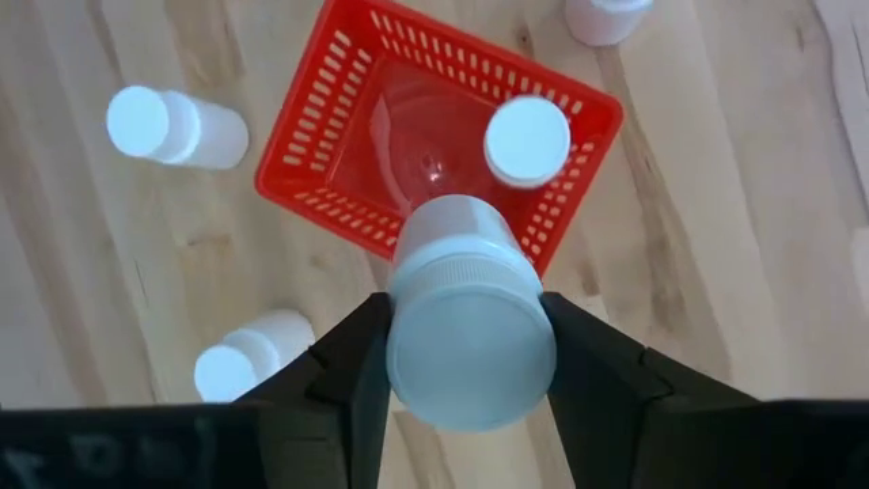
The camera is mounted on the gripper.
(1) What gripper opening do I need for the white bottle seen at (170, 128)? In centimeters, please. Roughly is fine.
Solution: Side to side, the width of the white bottle seen at (170, 128) is about 4 centimeters.
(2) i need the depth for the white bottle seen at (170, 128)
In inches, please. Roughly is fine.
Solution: The white bottle seen at (170, 128) is at a depth of 9 inches.
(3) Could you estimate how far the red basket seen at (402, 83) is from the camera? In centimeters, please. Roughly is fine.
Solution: Looking through the camera, the red basket seen at (402, 83) is about 27 centimeters away.
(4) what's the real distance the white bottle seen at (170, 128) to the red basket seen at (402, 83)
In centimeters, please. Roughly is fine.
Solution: Taking depth into account, the white bottle seen at (170, 128) and the red basket seen at (402, 83) are 13 centimeters apart.
